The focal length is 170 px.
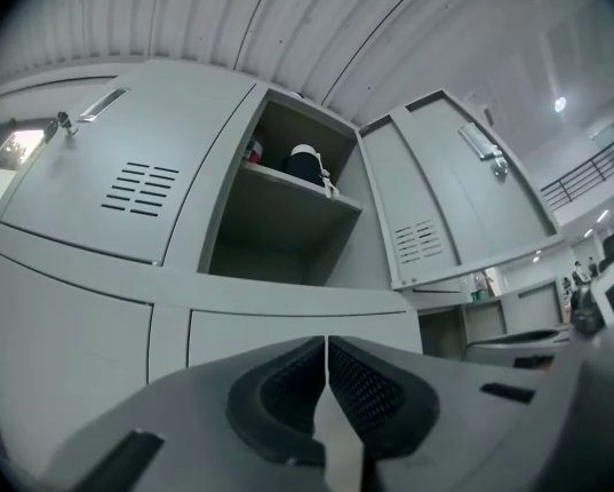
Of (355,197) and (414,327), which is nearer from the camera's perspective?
(414,327)

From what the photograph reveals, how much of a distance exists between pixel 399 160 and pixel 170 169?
1.233ft

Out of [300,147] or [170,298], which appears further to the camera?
[300,147]

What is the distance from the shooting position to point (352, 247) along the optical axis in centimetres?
36.1

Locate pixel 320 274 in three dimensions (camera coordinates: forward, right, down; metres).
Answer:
(0.462, 0.037, 0.076)

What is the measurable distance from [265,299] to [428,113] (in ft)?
1.591

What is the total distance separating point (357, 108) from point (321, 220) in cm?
141.4

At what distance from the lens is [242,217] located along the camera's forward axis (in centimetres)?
39.4

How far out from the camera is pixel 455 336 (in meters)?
0.333

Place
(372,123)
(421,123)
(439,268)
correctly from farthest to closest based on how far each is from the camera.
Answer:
(372,123) → (421,123) → (439,268)

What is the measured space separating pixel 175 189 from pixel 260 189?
17.2 centimetres

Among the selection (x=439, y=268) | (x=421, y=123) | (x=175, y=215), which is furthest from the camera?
(x=421, y=123)

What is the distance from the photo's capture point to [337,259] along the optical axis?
15.91 inches

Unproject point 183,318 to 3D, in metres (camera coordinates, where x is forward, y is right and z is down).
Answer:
(0.112, -0.095, 0.054)

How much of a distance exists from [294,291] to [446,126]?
0.418m

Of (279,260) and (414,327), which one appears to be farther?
(279,260)

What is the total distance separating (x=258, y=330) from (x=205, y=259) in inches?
3.13

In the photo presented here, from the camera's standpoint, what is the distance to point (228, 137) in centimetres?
20.3

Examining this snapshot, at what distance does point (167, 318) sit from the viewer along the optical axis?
4.21 inches

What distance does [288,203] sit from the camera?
1.126ft

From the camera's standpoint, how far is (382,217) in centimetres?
27.6

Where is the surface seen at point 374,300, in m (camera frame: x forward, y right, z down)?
(0.199, 0.083, 0.068)

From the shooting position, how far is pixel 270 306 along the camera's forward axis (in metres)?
0.146
